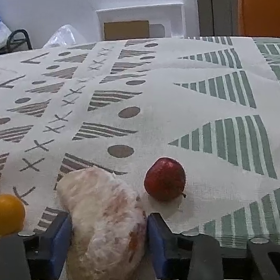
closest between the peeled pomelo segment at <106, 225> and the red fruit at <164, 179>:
the peeled pomelo segment
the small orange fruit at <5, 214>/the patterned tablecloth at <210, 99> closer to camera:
the small orange fruit
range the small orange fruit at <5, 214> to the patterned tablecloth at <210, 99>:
18.8 cm
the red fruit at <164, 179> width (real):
2.4 cm
